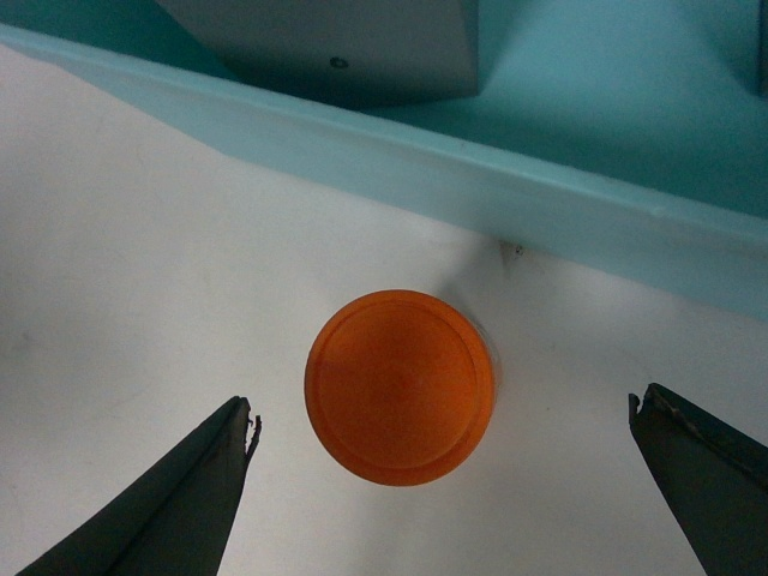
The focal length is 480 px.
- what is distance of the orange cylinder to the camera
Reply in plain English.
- Judging by eye, the orange cylinder is 11 cm from the camera.
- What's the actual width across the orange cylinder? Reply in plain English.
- The estimated width of the orange cylinder is 5 cm.
